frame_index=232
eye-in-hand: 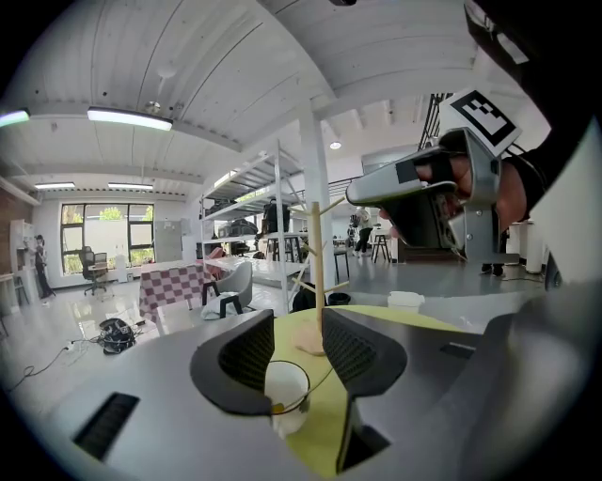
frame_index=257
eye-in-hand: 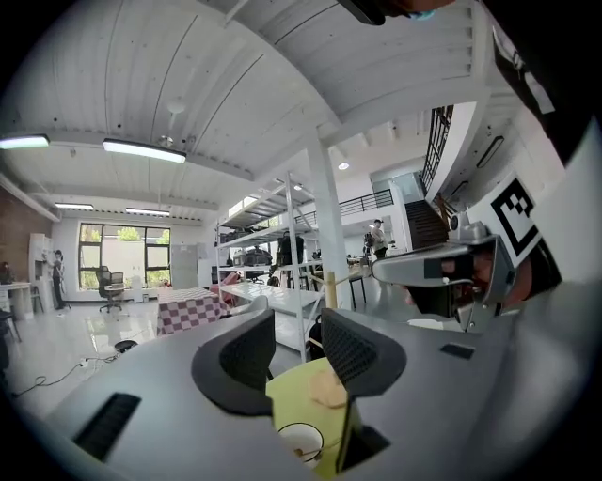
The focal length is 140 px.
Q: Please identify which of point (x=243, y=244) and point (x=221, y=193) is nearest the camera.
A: Point (x=243, y=244).
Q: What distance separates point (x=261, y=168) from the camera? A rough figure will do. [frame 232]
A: Roughly 1.6 m.
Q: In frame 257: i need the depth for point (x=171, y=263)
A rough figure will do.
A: Roughly 3.9 m.
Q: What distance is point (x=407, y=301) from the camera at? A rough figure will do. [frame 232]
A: Roughly 1.0 m.
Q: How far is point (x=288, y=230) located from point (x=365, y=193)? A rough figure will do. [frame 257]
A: Roughly 7.1 m.
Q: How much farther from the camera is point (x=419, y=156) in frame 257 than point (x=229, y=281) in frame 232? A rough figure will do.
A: 3.8 m.
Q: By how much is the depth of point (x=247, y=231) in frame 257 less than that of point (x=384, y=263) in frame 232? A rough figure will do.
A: 0.5 m.
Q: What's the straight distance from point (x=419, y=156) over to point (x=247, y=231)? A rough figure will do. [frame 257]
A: Roughly 8.4 m.
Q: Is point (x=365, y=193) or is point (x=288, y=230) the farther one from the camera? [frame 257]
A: Point (x=365, y=193).
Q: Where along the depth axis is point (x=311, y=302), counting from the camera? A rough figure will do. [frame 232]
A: Roughly 1.3 m.
